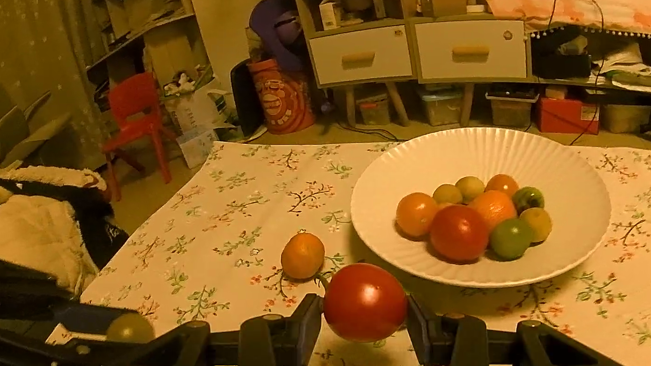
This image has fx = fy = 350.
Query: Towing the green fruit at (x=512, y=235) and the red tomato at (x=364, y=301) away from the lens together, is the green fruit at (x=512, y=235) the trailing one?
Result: no
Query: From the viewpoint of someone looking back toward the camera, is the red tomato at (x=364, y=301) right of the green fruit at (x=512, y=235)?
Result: yes
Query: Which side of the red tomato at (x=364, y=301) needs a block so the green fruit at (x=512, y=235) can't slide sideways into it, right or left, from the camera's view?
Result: right
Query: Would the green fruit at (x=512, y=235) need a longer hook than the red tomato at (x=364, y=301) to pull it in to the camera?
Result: yes
